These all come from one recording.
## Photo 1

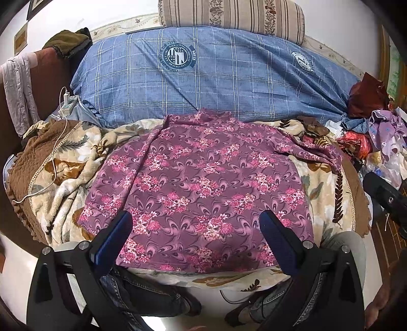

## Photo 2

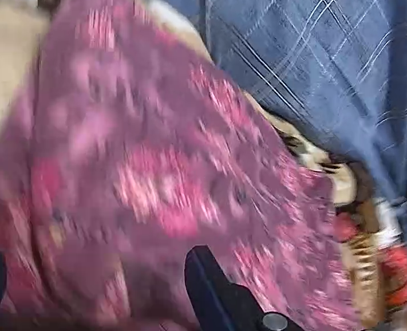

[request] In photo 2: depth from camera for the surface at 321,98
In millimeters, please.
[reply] roughly 549 millimeters
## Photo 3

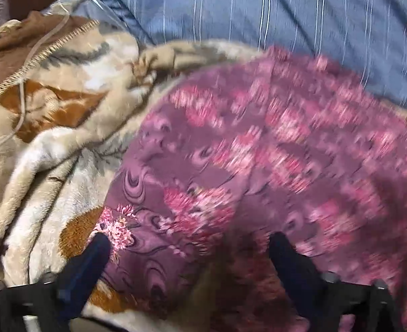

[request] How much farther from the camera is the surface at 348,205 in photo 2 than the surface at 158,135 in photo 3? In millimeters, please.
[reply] 459 millimeters
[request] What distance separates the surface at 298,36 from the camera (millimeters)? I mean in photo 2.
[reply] roughly 475 millimeters
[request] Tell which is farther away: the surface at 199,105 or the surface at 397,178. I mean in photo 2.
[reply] the surface at 397,178
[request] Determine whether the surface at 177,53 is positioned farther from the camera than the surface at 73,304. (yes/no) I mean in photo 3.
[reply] yes
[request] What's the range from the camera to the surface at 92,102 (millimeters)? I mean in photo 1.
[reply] roughly 540 millimeters
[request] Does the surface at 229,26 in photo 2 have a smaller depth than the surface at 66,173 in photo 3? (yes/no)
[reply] no
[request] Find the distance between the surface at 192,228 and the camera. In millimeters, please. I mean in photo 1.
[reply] roughly 299 millimeters
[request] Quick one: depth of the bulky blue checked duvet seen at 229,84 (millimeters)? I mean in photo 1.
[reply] roughly 563 millimeters
